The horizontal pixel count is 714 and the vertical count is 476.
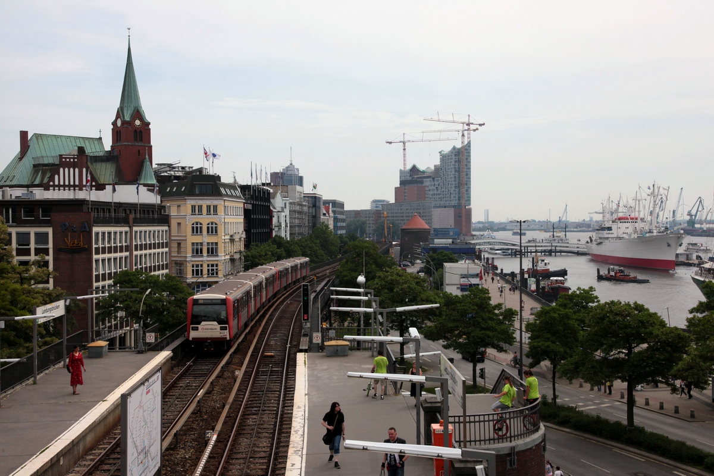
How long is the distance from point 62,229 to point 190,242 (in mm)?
25446

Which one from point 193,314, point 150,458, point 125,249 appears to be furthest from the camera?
point 125,249

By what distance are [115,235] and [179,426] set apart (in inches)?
1696

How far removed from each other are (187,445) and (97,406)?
3094mm

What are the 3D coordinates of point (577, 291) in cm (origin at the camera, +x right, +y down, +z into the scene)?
(1564, 378, 4416)

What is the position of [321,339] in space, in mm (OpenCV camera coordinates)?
(-1710, 4901, 30062)

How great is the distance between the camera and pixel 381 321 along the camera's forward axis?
138ft

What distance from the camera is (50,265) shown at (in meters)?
51.5

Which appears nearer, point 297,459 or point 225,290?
point 297,459

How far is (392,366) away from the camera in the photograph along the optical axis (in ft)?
69.4

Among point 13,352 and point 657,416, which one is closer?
point 13,352

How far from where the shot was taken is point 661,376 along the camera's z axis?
26.4 m

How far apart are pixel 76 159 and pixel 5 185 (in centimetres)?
1572

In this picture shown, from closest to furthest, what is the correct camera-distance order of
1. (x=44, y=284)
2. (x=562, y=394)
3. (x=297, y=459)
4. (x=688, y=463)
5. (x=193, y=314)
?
1. (x=297, y=459)
2. (x=688, y=463)
3. (x=193, y=314)
4. (x=562, y=394)
5. (x=44, y=284)

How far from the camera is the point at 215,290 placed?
1357 inches

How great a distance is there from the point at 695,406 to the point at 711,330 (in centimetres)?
1025

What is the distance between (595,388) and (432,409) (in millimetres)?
33063

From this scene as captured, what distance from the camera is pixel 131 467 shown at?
1060 centimetres

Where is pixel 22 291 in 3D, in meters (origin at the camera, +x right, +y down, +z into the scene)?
(-17.06, 2.74, 31.72)

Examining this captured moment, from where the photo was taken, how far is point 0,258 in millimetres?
36562

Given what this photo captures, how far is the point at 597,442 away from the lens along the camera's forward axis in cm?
2734

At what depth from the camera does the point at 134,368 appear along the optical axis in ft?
79.6
